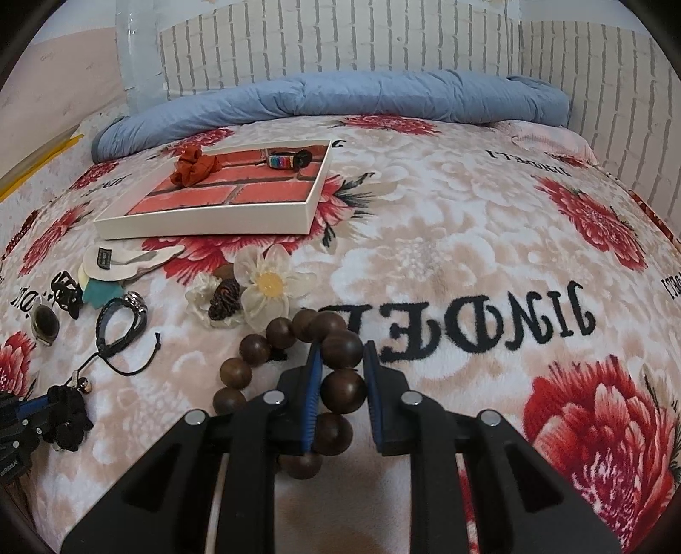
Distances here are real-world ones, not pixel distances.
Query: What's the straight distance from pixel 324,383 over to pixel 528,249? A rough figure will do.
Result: It's about 25 cm.
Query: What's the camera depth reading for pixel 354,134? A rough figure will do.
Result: Maybe 51 cm.
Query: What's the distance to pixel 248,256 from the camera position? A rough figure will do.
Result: It's roughly 18 cm from the lens.
